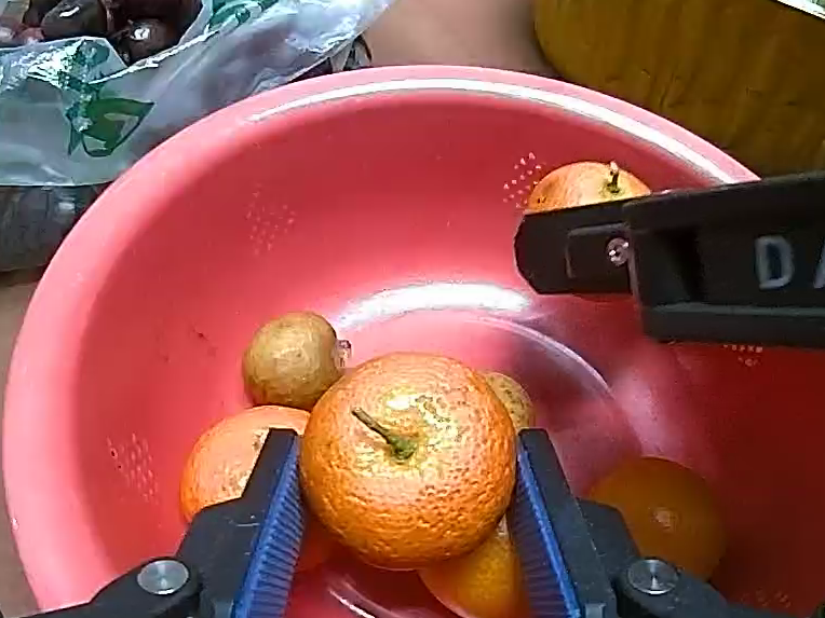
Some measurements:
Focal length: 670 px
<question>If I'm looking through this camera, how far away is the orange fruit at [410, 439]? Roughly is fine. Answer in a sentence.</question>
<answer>I'd say 10 centimetres.</answer>
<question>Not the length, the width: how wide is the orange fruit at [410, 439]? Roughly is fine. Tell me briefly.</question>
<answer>Roughly 4 centimetres.</answer>
